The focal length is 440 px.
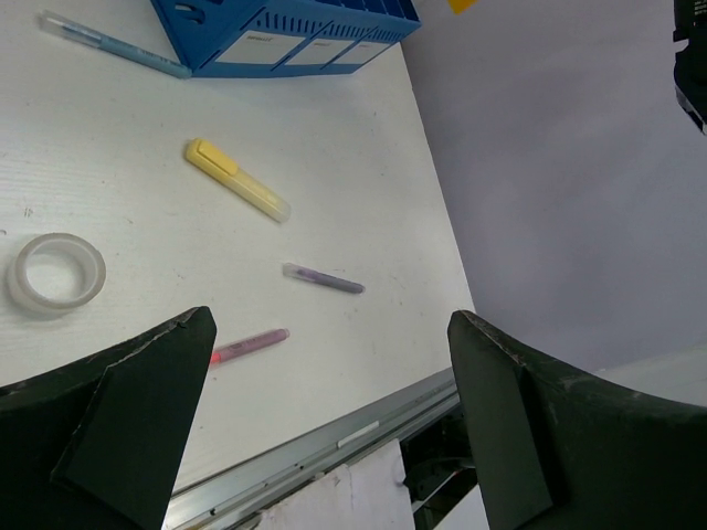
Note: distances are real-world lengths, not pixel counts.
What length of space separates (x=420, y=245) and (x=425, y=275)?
0.05m

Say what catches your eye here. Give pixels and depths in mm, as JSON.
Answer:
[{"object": "tape roll", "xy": [55, 273], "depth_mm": 281}]

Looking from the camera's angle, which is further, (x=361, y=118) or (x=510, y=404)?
(x=361, y=118)

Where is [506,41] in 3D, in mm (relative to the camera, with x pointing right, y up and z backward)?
(295, 417, -786)

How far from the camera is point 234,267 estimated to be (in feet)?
1.30

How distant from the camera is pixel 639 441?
53mm

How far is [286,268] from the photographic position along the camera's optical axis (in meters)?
0.44

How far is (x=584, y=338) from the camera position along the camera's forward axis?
0.73 m

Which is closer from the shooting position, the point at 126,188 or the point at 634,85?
the point at 126,188

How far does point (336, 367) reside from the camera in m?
0.46

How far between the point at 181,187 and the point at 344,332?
229mm

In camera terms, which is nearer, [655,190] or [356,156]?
[356,156]

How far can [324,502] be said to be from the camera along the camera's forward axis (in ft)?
1.29

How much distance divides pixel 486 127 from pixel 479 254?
239 millimetres

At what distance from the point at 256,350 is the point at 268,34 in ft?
0.95

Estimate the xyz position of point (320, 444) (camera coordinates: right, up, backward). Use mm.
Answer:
(-24, -171, -422)

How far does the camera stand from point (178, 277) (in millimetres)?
349

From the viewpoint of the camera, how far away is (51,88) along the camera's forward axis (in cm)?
31.2
